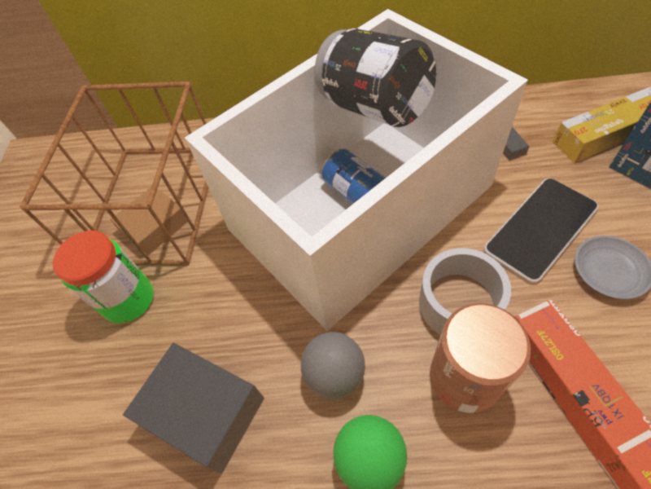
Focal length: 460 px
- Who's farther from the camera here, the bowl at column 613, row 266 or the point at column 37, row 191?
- The point at column 37, row 191 is more distant.
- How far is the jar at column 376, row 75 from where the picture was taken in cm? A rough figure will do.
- The camera is 45cm from the jar at column 376, row 75.
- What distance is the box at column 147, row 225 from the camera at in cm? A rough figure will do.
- I'd say 59cm.
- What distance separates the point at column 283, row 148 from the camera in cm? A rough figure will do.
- It's about 57cm away.
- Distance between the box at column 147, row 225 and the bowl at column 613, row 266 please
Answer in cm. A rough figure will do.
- Around 57cm, point to point.
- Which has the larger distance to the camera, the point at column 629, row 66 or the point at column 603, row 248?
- That's the point at column 629, row 66.
